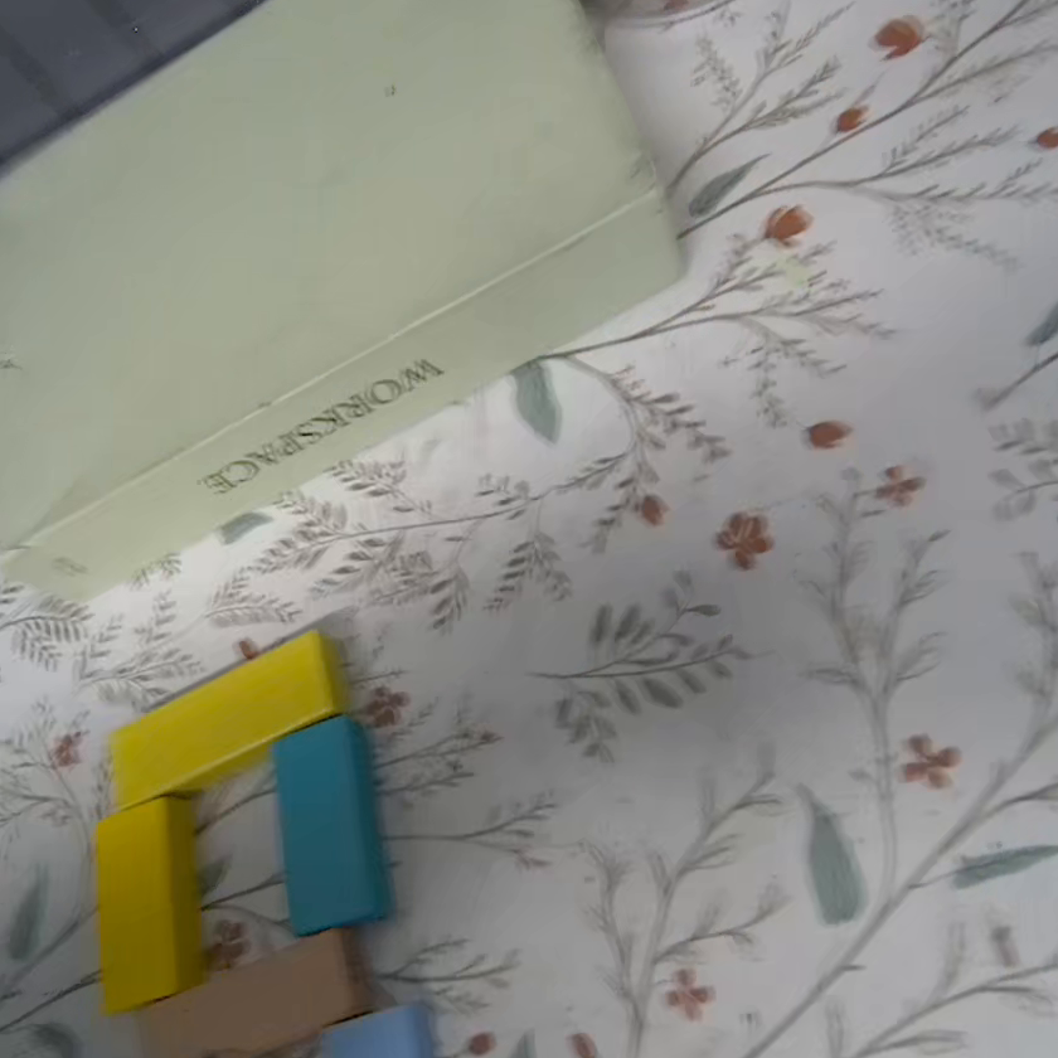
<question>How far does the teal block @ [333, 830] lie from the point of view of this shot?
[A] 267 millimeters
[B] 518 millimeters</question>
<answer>A</answer>
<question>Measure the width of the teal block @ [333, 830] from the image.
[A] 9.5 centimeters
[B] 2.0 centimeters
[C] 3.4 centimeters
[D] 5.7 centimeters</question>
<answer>C</answer>
